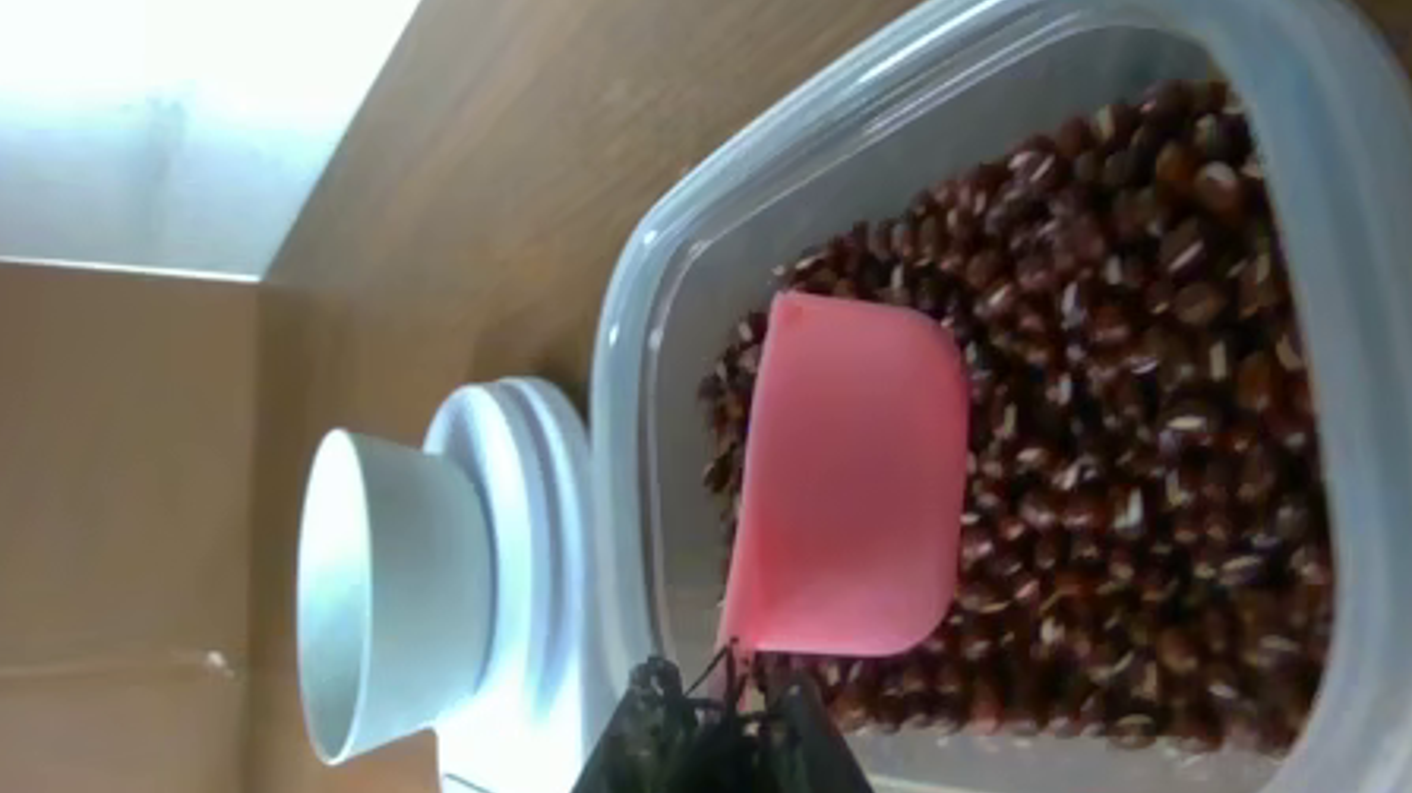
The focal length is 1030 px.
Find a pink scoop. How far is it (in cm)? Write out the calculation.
Position in the image: (838, 592)
Opposite edges: (831, 652), (880, 308)
Size in pixels = sqrt((880 - 831)^2 + (652 - 308)^2) = 347 px
True size ≈ 3.7 cm
Distance = focal length * true size / size in pixels = 1030 * 3.7 / 347 = 11.0 cm
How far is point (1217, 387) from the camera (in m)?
0.134
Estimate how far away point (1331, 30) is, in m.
0.100
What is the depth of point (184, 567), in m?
1.066
